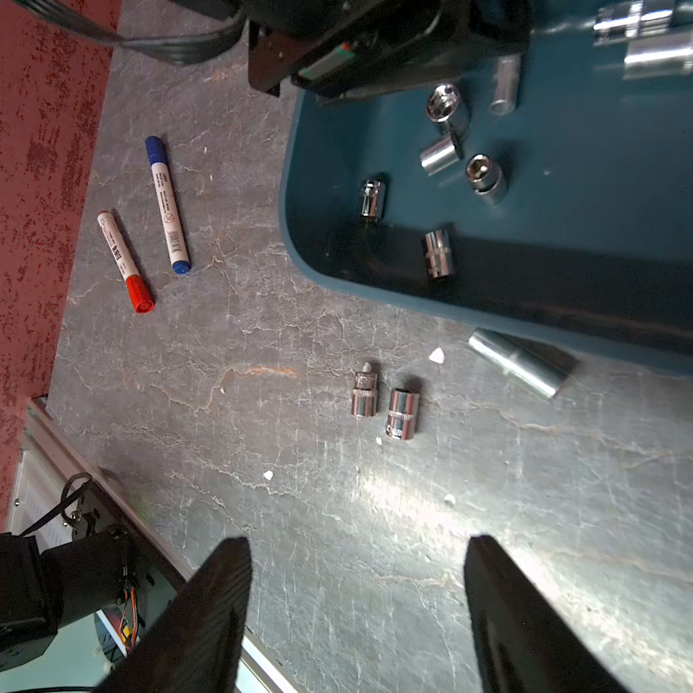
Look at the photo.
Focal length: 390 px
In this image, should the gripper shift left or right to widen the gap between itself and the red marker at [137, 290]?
right
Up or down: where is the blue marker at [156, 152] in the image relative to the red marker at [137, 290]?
up
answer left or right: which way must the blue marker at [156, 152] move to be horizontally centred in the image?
right
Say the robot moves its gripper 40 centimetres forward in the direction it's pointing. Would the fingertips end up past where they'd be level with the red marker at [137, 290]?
Yes
